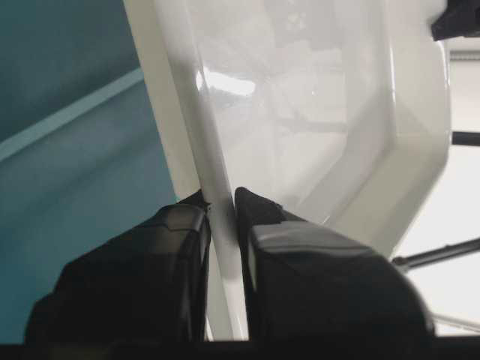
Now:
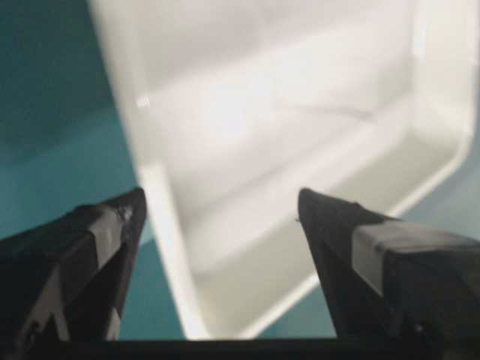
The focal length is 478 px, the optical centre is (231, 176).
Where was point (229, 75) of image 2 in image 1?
out of view
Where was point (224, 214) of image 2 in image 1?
out of view
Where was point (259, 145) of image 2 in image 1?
out of view
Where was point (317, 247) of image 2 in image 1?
on the gripper
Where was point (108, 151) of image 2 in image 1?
out of view
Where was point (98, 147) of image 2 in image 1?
out of view
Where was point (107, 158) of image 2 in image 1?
out of view
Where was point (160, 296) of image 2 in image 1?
out of view
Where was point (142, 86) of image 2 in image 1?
out of view
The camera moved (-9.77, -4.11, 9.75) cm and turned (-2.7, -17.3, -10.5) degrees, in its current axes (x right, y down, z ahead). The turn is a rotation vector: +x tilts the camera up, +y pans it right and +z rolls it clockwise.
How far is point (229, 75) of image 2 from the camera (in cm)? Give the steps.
In image 1: out of view, so can't triangulate
Depth ~ 23.9 cm
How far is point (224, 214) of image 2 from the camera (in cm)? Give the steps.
In image 1: out of view, so can't triangulate
Depth ~ 26.6 cm
